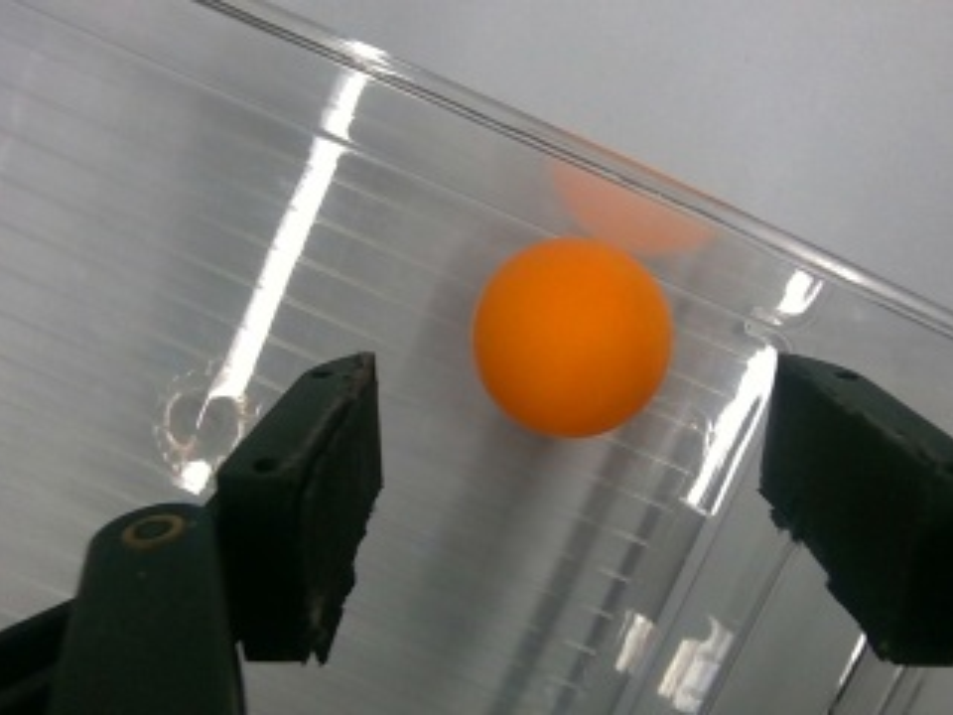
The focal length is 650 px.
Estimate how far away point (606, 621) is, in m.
0.172
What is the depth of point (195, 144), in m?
0.160
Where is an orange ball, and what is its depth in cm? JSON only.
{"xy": [573, 338], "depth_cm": 12.1}
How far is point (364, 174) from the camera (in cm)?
16.0
